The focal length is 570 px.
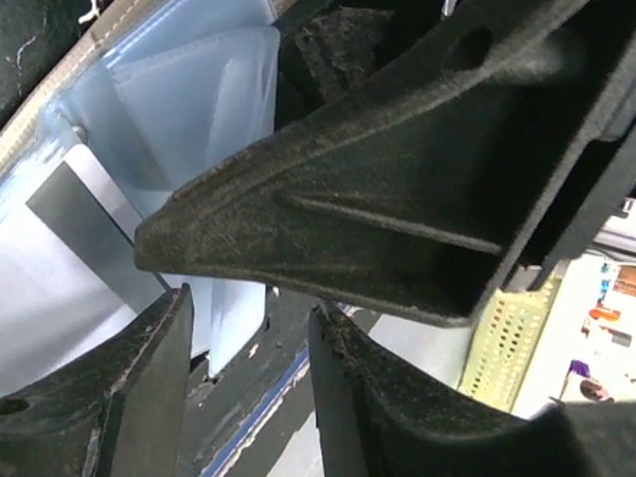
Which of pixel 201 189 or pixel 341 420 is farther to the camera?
pixel 201 189

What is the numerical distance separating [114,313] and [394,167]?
8.6 cm

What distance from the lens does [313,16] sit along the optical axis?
13.6 cm

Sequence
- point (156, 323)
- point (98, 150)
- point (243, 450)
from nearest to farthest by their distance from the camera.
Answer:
point (156, 323) < point (98, 150) < point (243, 450)

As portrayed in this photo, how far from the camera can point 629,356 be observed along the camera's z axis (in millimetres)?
3174

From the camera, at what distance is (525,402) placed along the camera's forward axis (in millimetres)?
883

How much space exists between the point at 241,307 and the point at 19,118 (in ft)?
0.252

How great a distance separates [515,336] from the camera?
2.689ft

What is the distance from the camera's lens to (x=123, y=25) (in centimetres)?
13.7

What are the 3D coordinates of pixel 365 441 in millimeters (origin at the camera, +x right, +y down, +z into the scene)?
(6, 25, 70)

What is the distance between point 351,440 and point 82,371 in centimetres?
4.3

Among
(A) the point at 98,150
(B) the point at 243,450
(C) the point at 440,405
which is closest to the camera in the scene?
(C) the point at 440,405

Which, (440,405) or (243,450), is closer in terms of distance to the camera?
(440,405)

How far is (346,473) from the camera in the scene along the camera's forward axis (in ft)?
0.278

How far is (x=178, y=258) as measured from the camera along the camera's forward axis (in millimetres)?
120

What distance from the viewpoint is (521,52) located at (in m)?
0.097

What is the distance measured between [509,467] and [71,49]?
5.05 inches

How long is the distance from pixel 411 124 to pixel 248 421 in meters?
0.206

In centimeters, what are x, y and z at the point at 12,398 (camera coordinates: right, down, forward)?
(-4.2, 2.2, 7.4)

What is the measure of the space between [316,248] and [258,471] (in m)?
0.217

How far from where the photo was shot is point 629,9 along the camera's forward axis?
3.77 inches

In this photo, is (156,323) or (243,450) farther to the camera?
(243,450)

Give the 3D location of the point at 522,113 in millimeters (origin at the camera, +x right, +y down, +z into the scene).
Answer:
(40, -25, 115)
